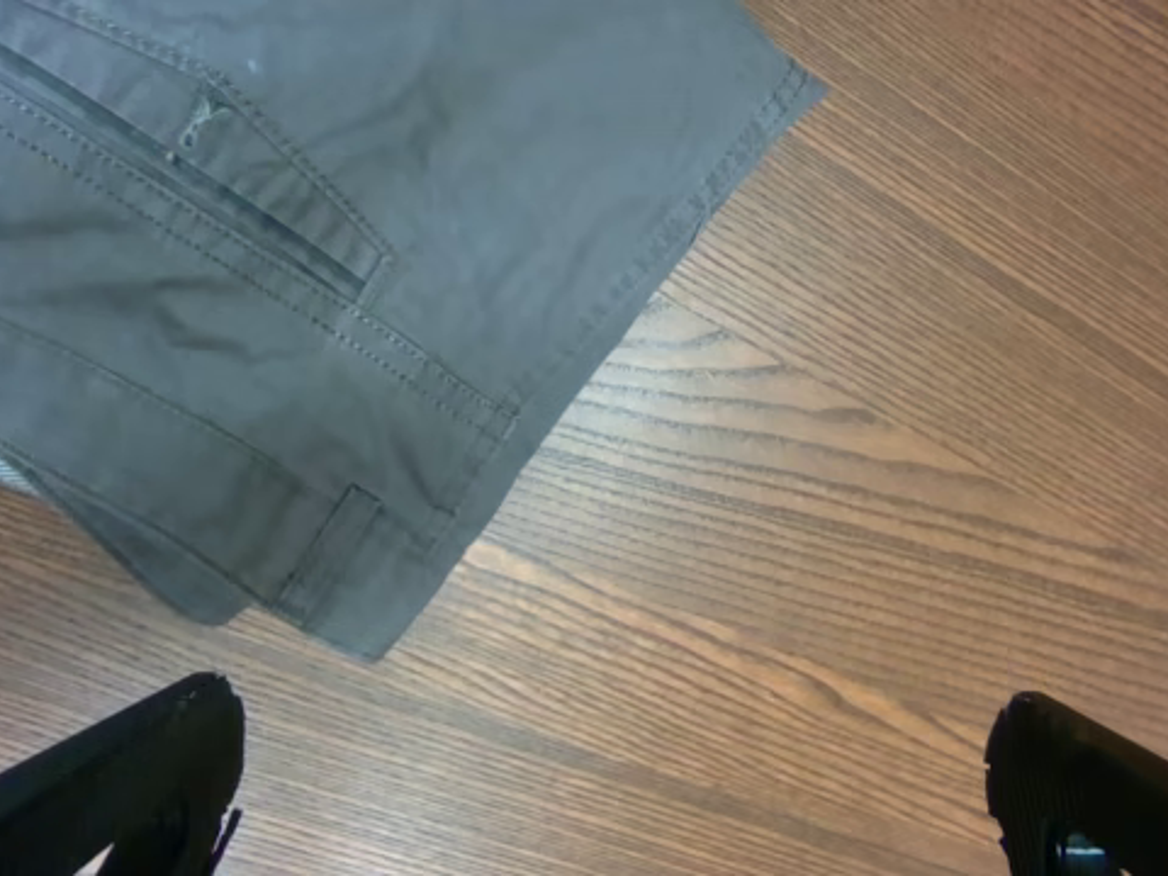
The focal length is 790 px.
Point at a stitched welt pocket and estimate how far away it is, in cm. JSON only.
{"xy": [156, 113], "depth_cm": 21.7}
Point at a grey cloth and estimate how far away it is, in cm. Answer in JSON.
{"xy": [268, 242], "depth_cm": 23.0}
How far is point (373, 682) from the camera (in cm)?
31.7
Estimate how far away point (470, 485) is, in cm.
26.0
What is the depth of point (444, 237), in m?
0.238
